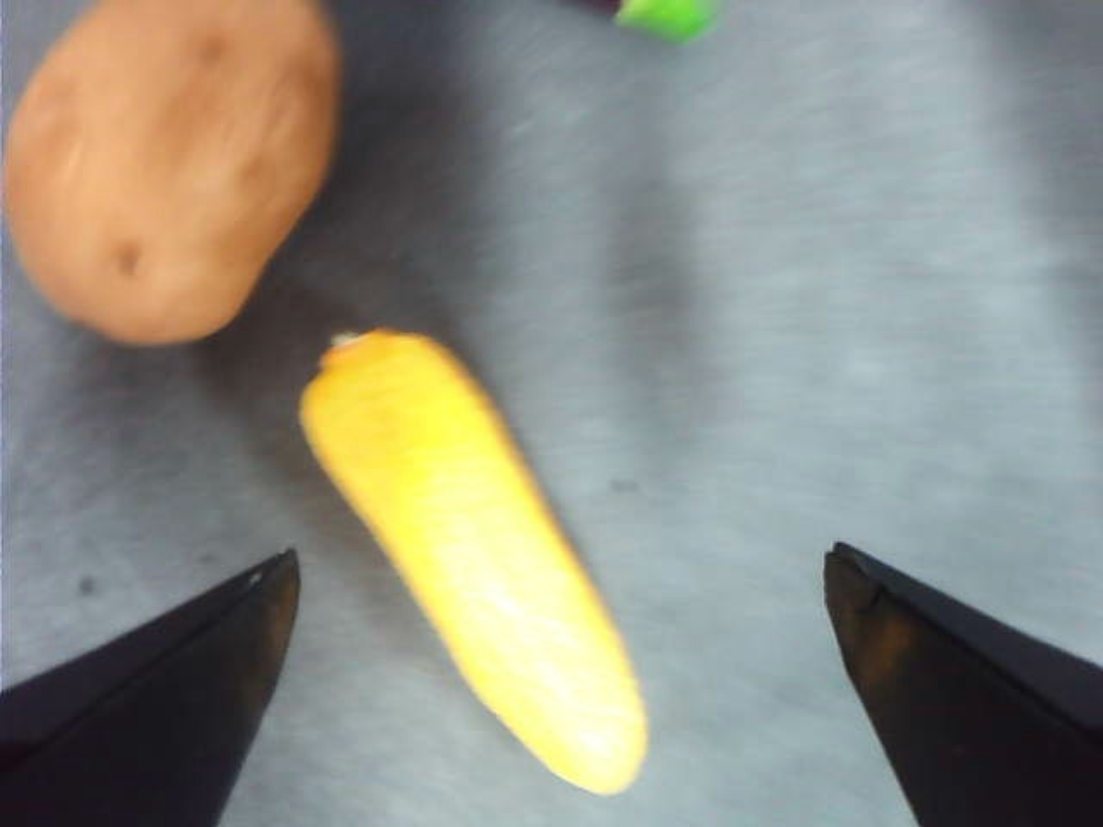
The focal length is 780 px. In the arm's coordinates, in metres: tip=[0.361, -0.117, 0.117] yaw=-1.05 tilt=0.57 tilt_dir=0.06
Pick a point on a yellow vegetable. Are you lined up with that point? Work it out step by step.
Yellow vegetable: pixel (411, 440)
Where the gripper would land: (493, 560)
Error right in the image ≈ -0.021 m
Error up in the image ≈ 0.029 m
Image right, in the arm's axes = (cos(yaw), sin(yaw)) = (cos(-1.05), sin(-1.05)) = (0.498, -0.867)
Image up, in the arm's axes = (-sin(yaw), cos(yaw)) = (0.867, 0.498)
Move = error right × image right + error up × image up = -0.021 × (0.498, -0.867) + 0.029 × (0.867, 0.498) = (0.015, 0.033) m
Target = tip + move = (0.361, -0.117) + (0.015, 0.033) = (0.376, -0.084) m
Length of the move = √(0.015² + 0.033²) = 0.036 m
Lined up (within 0.02 m)? 0.036 ≥ 0.02, so no
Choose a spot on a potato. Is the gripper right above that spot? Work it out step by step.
Potato: pixel (174, 130)
Where the gripper would land: (493, 560)
Error right in the image ≈ -0.073 m
Error up in the image ≈ 0.095 m
Image right, in the arm's axes = (cos(yaw), sin(yaw)) = (cos(-1.05), sin(-1.05)) = (0.498, -0.867)
Image up, in the arm's axes = (-sin(yaw), cos(yaw)) = (0.867, 0.498)
Move = error right × image right + error up × image up = -0.073 × (0.498, -0.867) + 0.095 × (0.867, 0.498) = (0.046, 0.111) m
Target = tip + move = (0.361, -0.117) + (0.046, 0.111) = (0.407, -0.006) m
Length of the move = √(0.046² + 0.111²) = 0.120 m
Lined up (within 0.02 m)? 0.120 ≥ 0.02, so no
